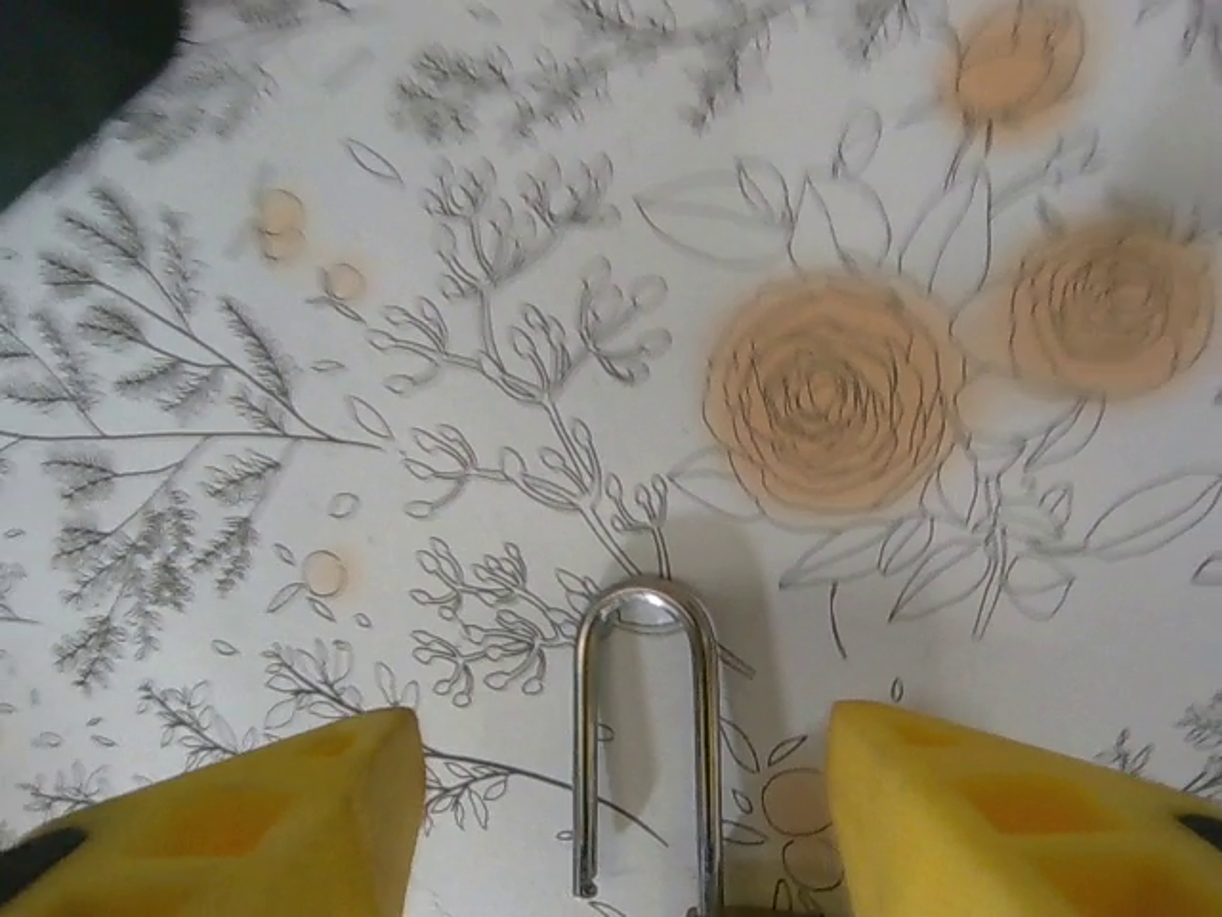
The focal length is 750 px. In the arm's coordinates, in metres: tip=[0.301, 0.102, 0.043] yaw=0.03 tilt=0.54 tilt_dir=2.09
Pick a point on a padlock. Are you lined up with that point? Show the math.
Padlock: at (669, 597)
Going straight down, the gripper lands at: (675, 676)
Error right in the picture: about -0.001 m
Error up in the picture: about 0.014 m
Picture right, in the arm's axes = (cos(yaw), sin(yaw)) = (cos(0.03), sin(0.03)) = (1.000, 0.030)
Picture up, in the arm's axes = (-sin(yaw), cos(yaw)) = (-0.030, 1.000)
Move = error right * picture right + error up * picture up = -0.001 * (1.000, 0.030) + 0.014 * (-0.030, 1.000) = (-0.001, 0.014) m
Goal = tip + move = (0.301, 0.102) + (-0.001, 0.014) = (0.300, 0.116) m
Length of the move = sqrt((-0.001)^2 + 0.014^2) = 0.014 m
Lined up (within 0.02 m)? 0.014 < 0.02, so yes
